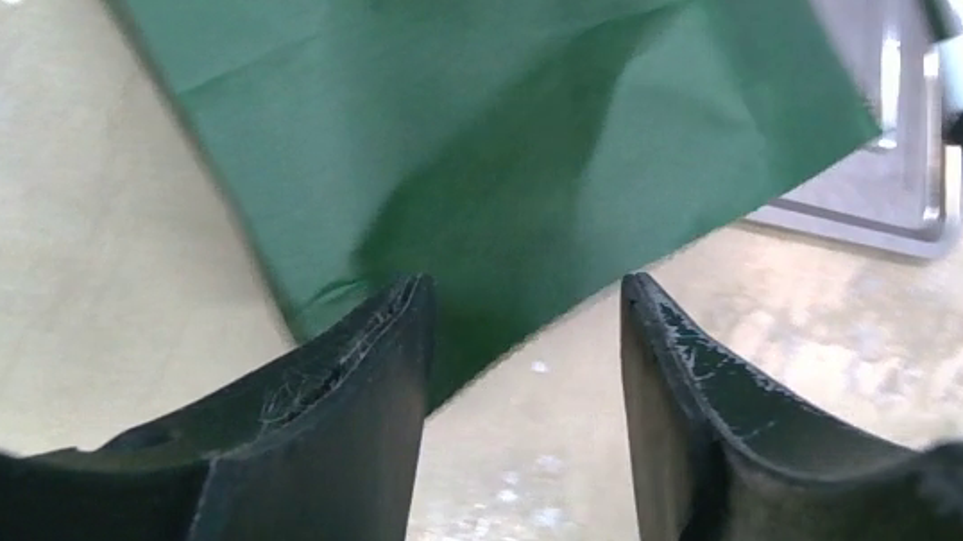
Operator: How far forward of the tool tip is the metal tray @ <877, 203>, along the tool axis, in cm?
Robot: 22.8
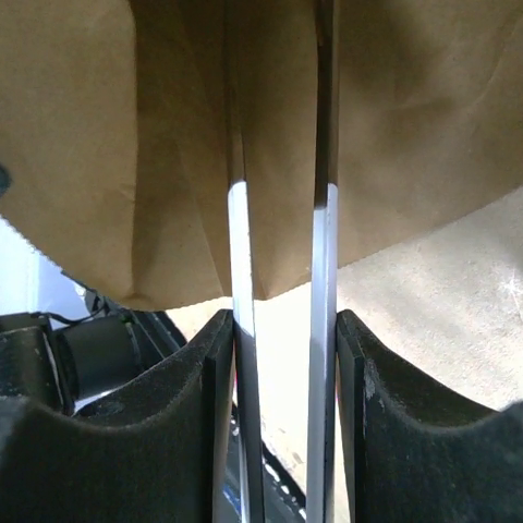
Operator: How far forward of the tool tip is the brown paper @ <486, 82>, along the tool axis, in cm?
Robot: 7.5
